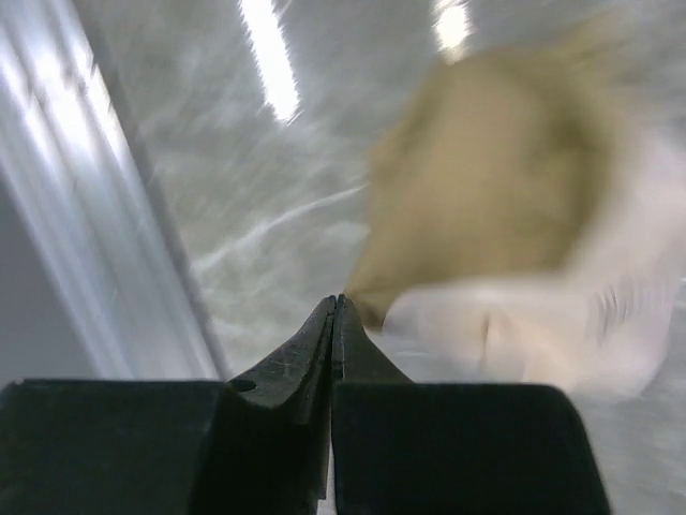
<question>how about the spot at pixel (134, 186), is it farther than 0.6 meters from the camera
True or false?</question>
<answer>false</answer>
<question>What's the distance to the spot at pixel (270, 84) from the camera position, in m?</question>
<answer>Around 0.239 meters.</answer>
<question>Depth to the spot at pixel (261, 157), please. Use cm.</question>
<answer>Close to 25.2 centimeters.</answer>
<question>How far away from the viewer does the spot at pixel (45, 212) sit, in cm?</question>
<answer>Its depth is about 27.8 centimeters.</answer>
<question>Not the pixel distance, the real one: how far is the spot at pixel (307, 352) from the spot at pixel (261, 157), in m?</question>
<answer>I'd say 0.182 meters.</answer>
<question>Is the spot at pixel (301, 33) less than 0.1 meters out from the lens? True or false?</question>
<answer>false</answer>
